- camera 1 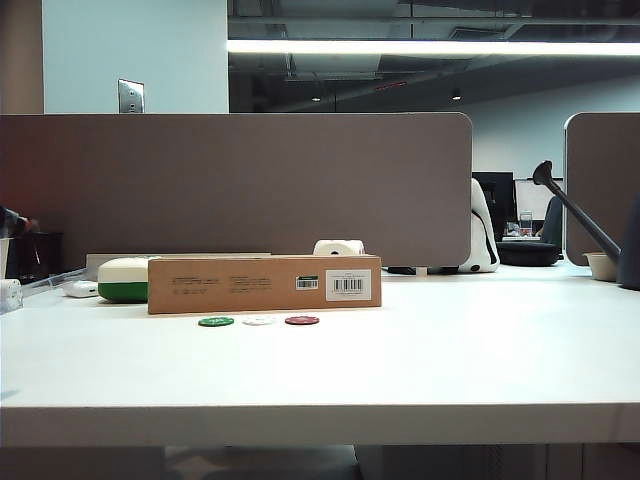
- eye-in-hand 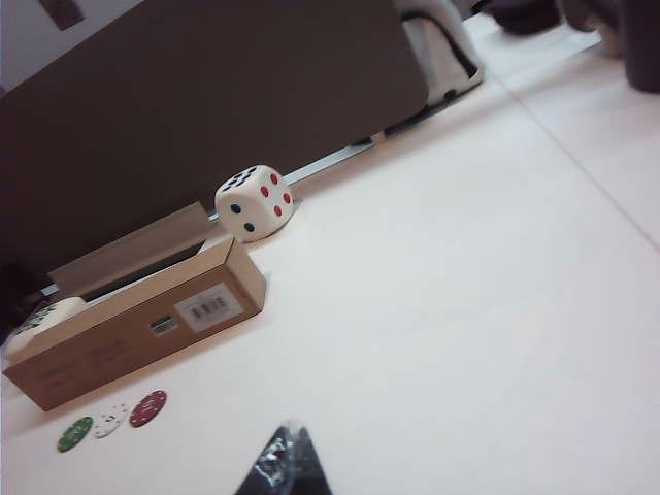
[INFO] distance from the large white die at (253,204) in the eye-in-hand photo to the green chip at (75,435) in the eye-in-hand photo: 33 centimeters
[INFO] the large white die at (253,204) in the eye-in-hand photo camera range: 63 centimeters
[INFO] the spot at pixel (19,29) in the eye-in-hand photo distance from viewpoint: 175 centimeters
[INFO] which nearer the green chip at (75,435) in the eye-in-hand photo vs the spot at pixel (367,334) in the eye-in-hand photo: The spot at pixel (367,334) in the eye-in-hand photo
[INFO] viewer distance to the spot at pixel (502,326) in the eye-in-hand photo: 31 centimeters
